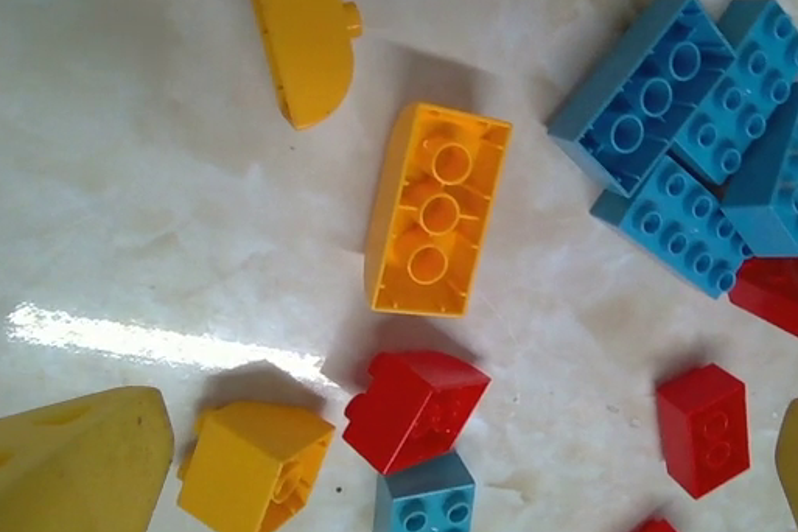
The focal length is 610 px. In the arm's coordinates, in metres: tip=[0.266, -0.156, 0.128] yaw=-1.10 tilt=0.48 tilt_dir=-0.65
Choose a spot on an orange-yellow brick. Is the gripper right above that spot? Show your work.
Orange-yellow brick: pixel (444, 159)
Spot straight below the gripper: (321, 225)
Error right in the image: about 0.035 m
Error up in the image: about 0.021 m
Image right, in the arm's axes = (cos(yaw), sin(yaw)) = (cos(-1.10), sin(-1.10)) = (0.454, -0.891)
Image up, in the arm's axes = (-sin(yaw), cos(yaw)) = (0.891, 0.454)
Move = error right * image right + error up * image up = 0.035 * (0.454, -0.891) + 0.021 * (0.891, 0.454) = (0.035, -0.022) m
New position = tip + move = (0.266, -0.156) + (0.035, -0.022) = (0.301, -0.178) m
Length of the move = sqrt(0.035^2 + (-0.022)^2) = 0.041 m
Lined up (within 0.02 m)? 0.041 >= 0.02, so no
